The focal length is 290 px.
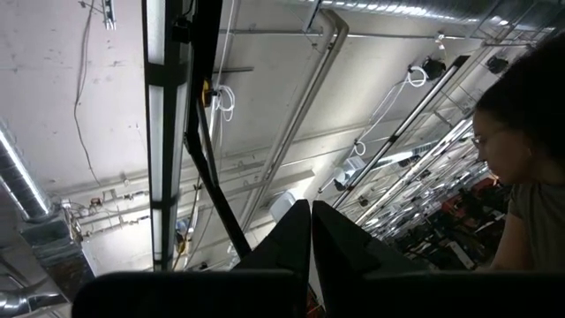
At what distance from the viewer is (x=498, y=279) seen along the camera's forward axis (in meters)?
0.034

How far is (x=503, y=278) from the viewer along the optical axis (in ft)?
0.113

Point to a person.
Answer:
(529, 159)

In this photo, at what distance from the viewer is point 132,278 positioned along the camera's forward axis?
0.033 metres
